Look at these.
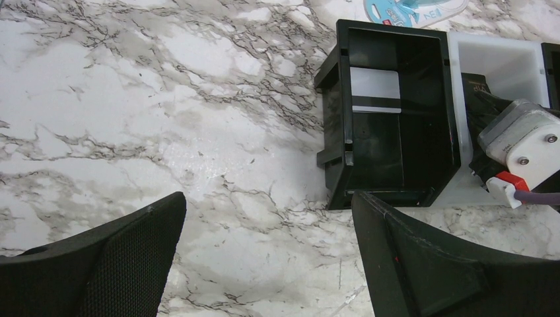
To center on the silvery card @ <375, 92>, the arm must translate right.
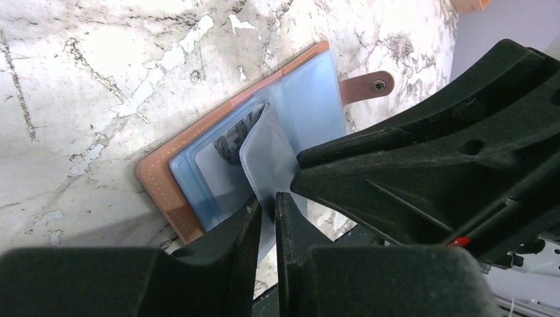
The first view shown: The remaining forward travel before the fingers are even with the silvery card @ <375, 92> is 200 millimeters.
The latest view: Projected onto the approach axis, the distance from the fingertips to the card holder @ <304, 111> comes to 67 millimeters.
